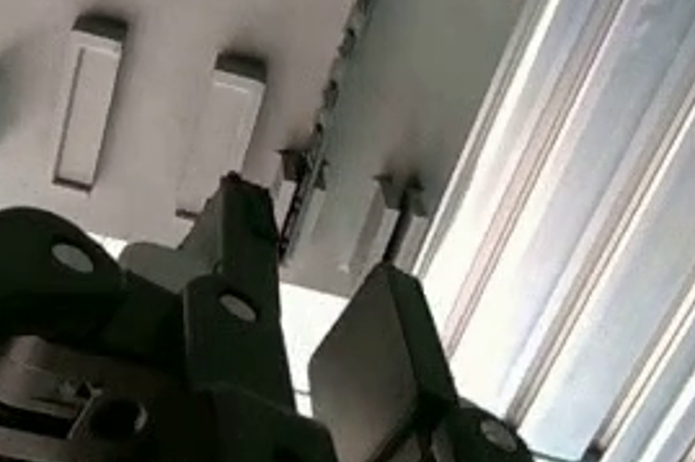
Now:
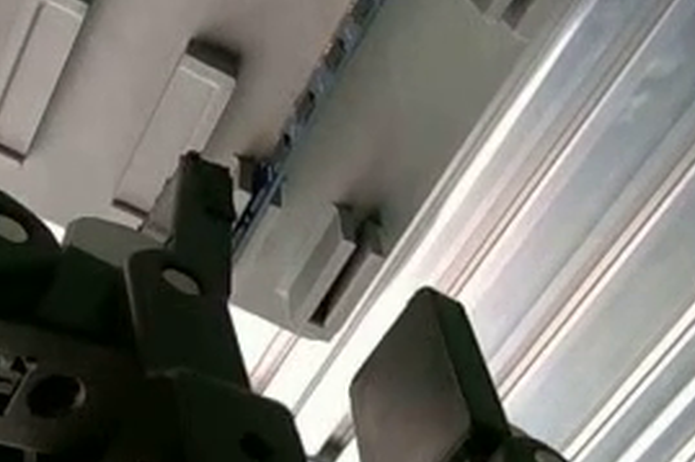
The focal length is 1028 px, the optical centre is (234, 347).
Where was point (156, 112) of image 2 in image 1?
[199, 125]
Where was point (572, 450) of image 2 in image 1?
[647, 368]
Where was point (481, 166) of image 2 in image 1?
[505, 118]
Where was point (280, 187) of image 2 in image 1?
[321, 171]
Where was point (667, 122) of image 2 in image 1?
[674, 43]
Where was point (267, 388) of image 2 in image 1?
hidden
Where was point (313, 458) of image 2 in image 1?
hidden
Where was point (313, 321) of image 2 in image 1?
hidden
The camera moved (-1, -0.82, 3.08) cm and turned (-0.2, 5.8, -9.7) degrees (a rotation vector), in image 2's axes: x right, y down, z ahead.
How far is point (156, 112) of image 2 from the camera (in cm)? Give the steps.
Match in image 1: (199, 125)
Lens distortion: small
Corrected for the turn = (199, 125) rotated by (0.2, -5.8, 9.7) degrees = (133, 108)
Shift in x = 133 − 156 = -23 px
Pixels from centre = 133 − 234 = -101 px
Depth = (focal length × move right − pixels from centre × move ahead) ÷ shift = (1028 × (-1) − (-101) × 3.08) ÷ (-23) = (-1028 − (-311.08)) ÷ (-23) = -716.92 ÷ (-23) = 31.2 cm
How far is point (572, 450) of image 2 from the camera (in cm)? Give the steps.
Match in image 1: (647, 368)
Lens distortion: small
Corrected for the turn = (647, 368) rotated by (0.2, -5.8, 9.7) degrees = (522, 422)
Shift in x = 522 − 572 = -50 px
Pixels from centre = 522 − 234 = 288 px
Depth = (focal length × move right − pixels from centre × move ahead) ÷ shift = (1028 × (-1) − 288 × 3.08) ÷ (-50) = (-1028 − 887.04) ÷ (-50) = -1915.04 ÷ (-50) = 38.3 cm
